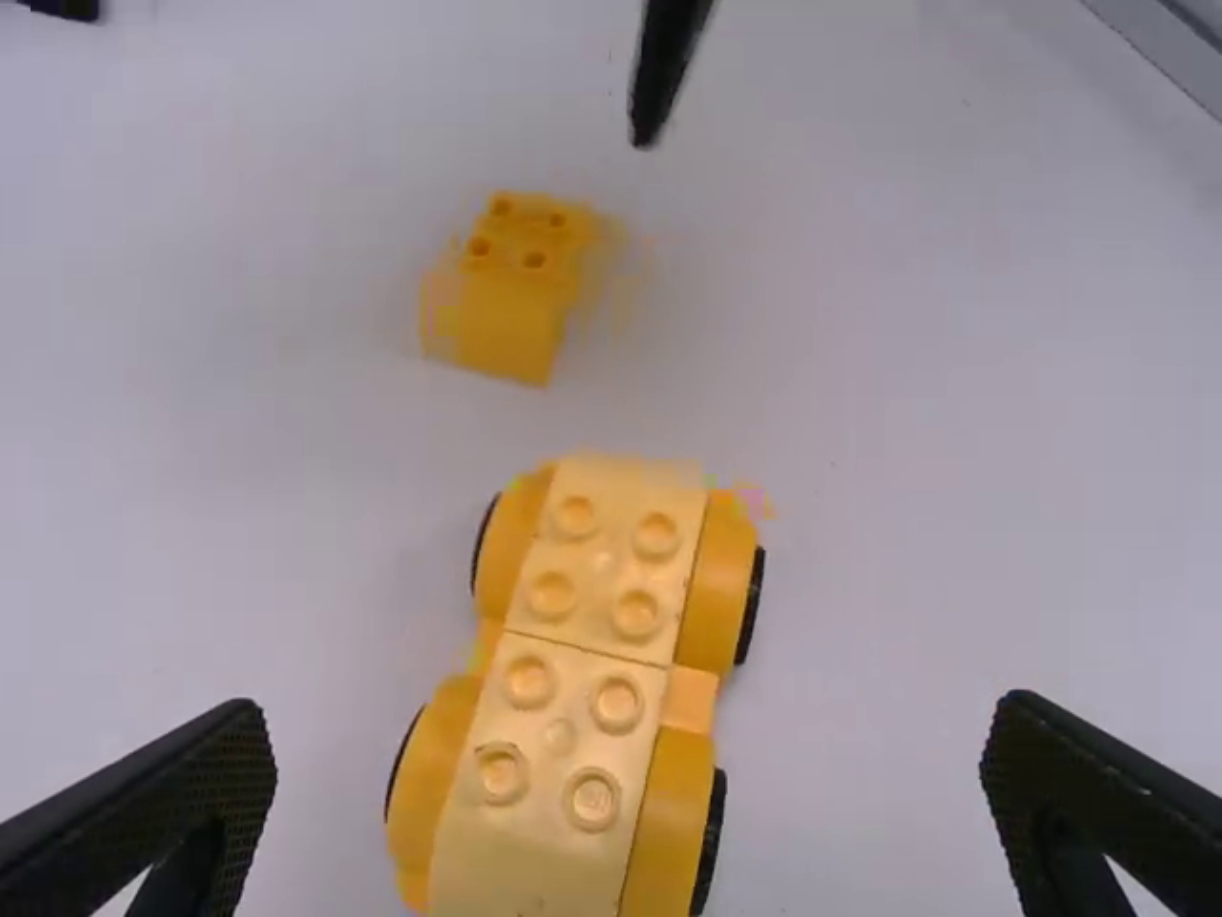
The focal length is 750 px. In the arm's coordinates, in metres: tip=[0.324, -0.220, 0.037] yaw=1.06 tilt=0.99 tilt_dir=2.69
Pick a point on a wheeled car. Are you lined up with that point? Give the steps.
Wheeled car: at (571, 658)
Going straight down, the gripper lands at: (648, 775)
Gap right in the image ≈ -0.013 m
Gap up in the image ≈ 0.020 m
Image right, in the arm's axes = (cos(yaw), sin(yaw)) = (cos(1.06), sin(1.06)) = (0.489, 0.872)
Image up, in the arm's axes = (-sin(yaw), cos(yaw)) = (-0.872, 0.489)
Move = gap right * image right + gap up * image up = -0.013 * (0.489, 0.872) + 0.020 * (-0.872, 0.489) = (-0.024, -0.002) m
Goal = tip + move = (0.324, -0.220) + (-0.024, -0.002) = (0.300, -0.222) m
Distance to move = sqrt((-0.024)^2 + (-0.002)^2) = 0.024 m
Lined up (within 0.02 m)? 0.024 >= 0.02, so no
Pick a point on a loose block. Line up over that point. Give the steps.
Loose block: at (506, 289)
Going straight down, the gripper lands at: (648, 775)
Gap right in the image ≈ -0.037 m
Gap up in the image ≈ 0.124 m
Image right, in the arm's axes = (cos(yaw), sin(yaw)) = (cos(1.06), sin(1.06)) = (0.489, 0.872)
Image up, in the arm's axes = (-sin(yaw), cos(yaw)) = (-0.872, 0.489)
Move = gap right * image right + gap up * image up = -0.037 * (0.489, 0.872) + 0.124 * (-0.872, 0.489) = (-0.126, 0.028) m
Goal = tip + move = (0.324, -0.220) + (-0.126, 0.028) = (0.198, -0.192) m
Distance to move = sqrt((-0.126)^2 + 0.028^2) = 0.129 m
Lined up to begin with (within 0.02 m)? 0.129 >= 0.02, so no
